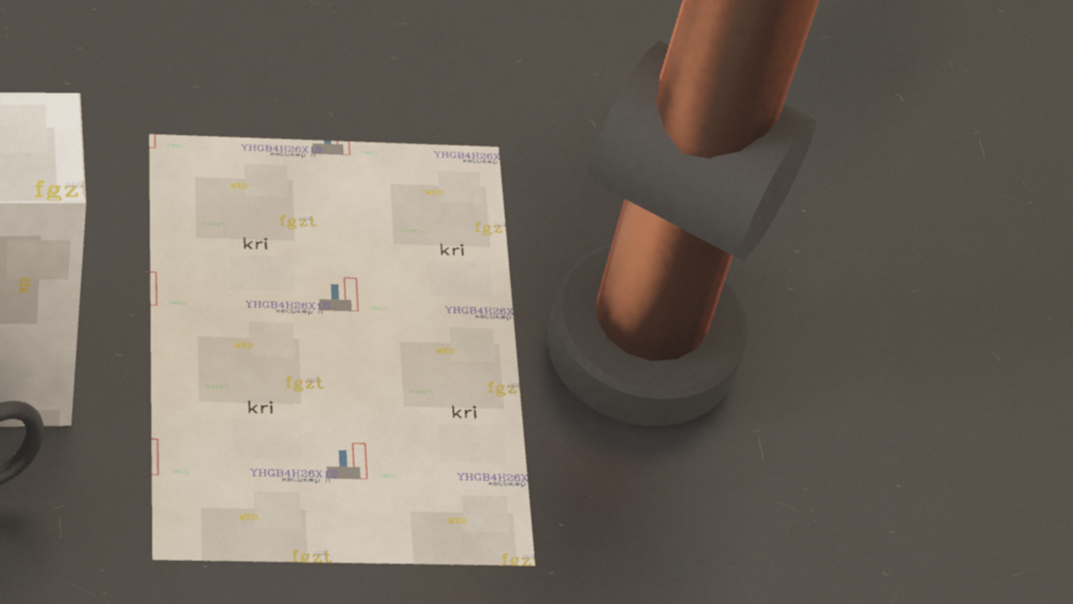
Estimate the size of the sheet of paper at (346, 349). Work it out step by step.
Physical span: about 21.0 cm
Edge pixels: (151, 351), (515, 348)
Span in the image = sqrt((515 - 151)^2 + (351 - 348)^2) = 364 px
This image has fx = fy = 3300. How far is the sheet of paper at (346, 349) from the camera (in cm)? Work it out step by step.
Depth = focal length * physical span / span in the image = 3300 * 21.0 / 364 = 190.4 cm
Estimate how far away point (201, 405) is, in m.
1.852
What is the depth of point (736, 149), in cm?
172.8
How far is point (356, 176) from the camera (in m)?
1.966
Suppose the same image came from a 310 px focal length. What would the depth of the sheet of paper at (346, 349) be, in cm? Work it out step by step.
Depth = focal length * physical span / span in the image = 310 * 21.0 / 364 = 17.9 cm
